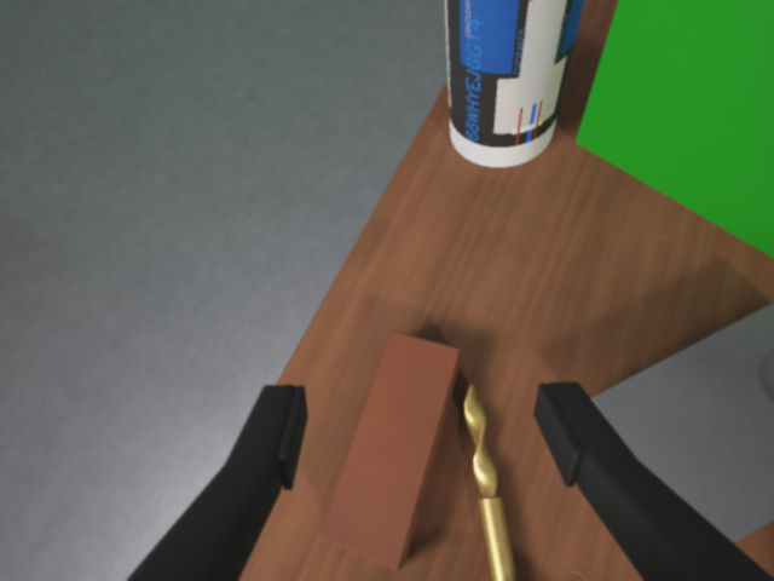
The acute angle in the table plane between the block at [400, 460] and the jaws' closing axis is 70°.
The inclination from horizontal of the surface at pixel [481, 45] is 90°.
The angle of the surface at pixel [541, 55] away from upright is 0°.
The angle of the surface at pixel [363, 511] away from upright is 90°.
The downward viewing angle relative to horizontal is 62°.
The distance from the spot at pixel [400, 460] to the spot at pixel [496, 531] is 0.04 metres.
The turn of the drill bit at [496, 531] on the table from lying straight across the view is 85°.
